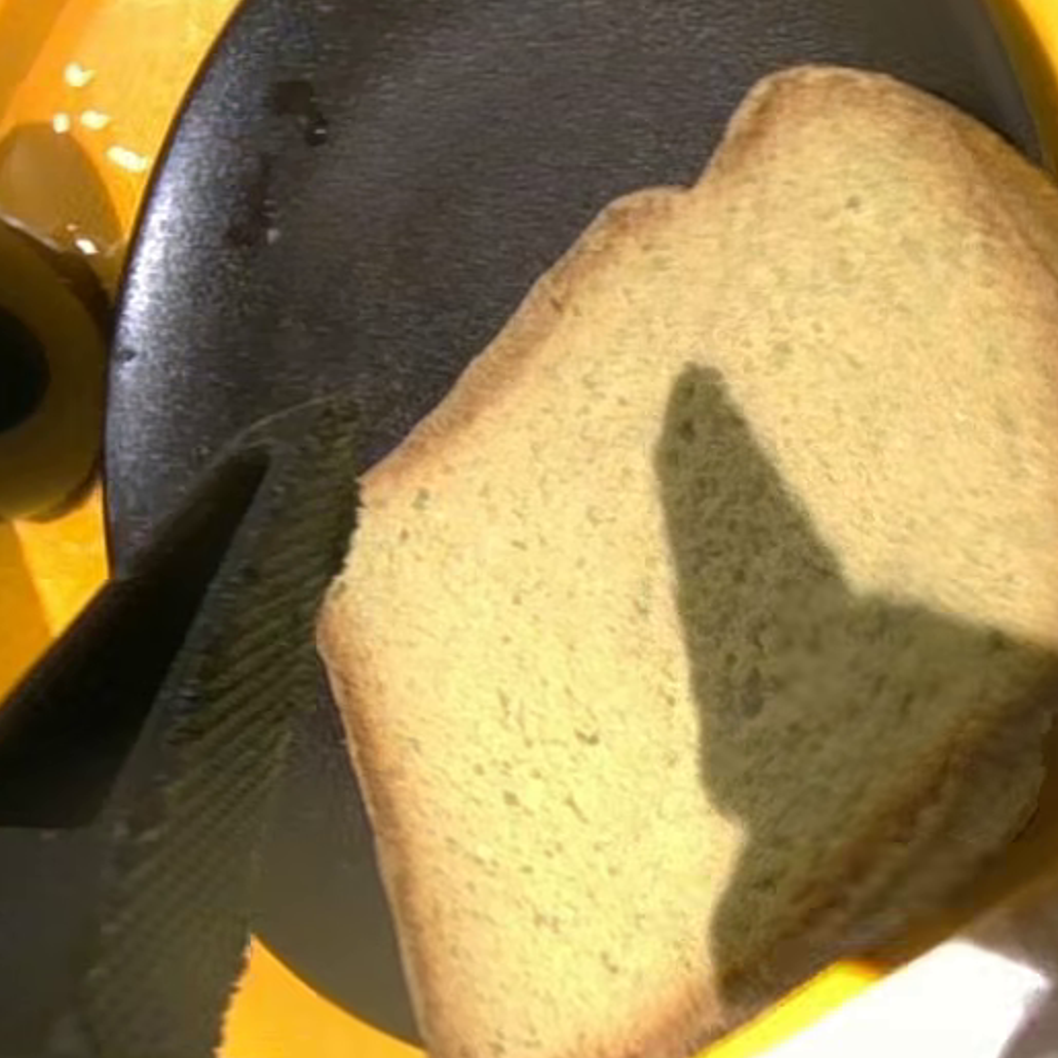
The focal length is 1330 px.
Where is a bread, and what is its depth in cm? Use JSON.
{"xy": [769, 543], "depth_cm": 15.8}
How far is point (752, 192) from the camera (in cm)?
16.5
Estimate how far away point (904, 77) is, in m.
0.171
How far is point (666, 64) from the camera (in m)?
0.196
